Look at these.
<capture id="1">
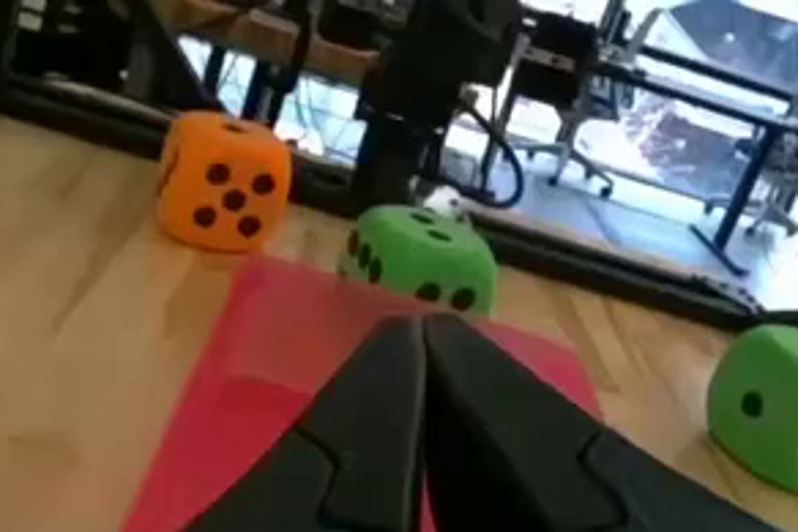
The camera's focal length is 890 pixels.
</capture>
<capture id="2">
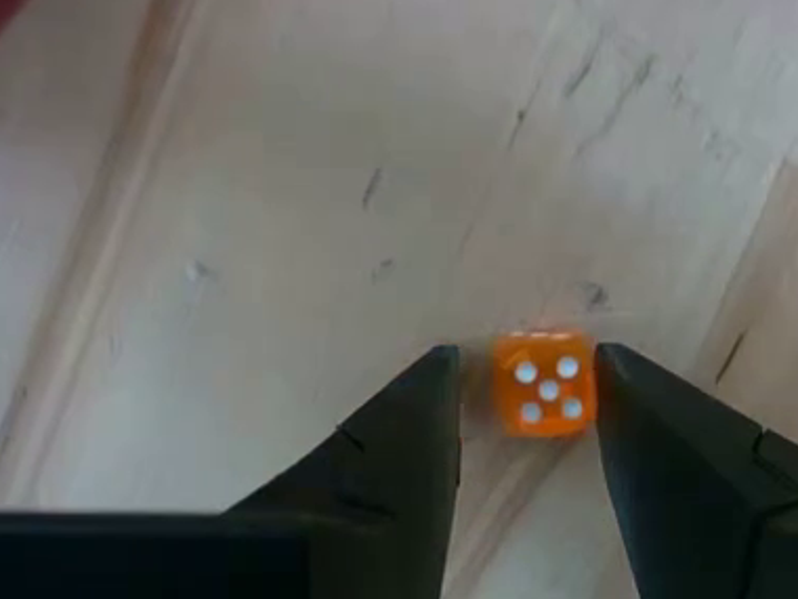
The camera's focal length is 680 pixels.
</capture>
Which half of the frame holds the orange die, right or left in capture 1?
left
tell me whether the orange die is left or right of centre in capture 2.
right
